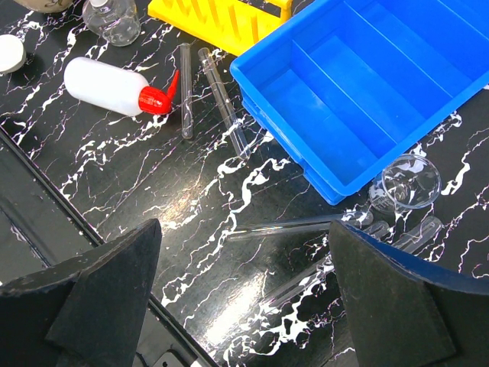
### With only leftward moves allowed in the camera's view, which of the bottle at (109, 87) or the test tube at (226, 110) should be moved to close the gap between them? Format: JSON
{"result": "the test tube"}

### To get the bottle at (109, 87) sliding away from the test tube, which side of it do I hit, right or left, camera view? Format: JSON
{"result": "right"}

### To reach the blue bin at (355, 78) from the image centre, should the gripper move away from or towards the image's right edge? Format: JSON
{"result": "towards"}

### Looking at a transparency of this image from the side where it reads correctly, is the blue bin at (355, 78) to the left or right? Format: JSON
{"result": "right"}

